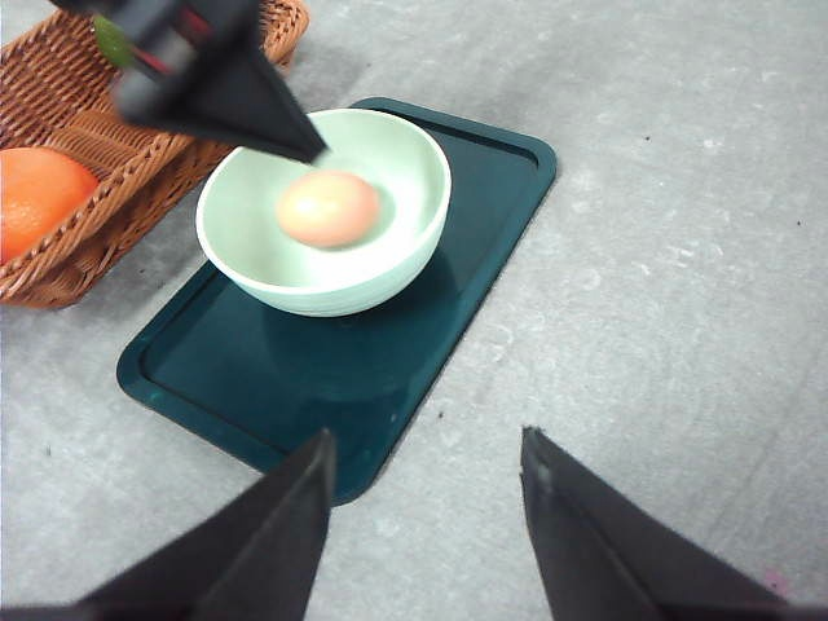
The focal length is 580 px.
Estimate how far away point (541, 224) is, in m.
0.36
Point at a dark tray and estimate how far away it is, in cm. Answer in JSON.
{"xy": [249, 374], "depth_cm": 31.6}
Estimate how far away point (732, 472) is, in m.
0.27
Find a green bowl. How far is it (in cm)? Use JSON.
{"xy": [418, 171], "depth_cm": 33.1}
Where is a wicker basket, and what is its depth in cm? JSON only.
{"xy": [56, 76], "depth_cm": 43.6}
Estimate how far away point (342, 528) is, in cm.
27.0
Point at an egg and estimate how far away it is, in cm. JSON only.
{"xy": [329, 207], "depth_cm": 33.1}
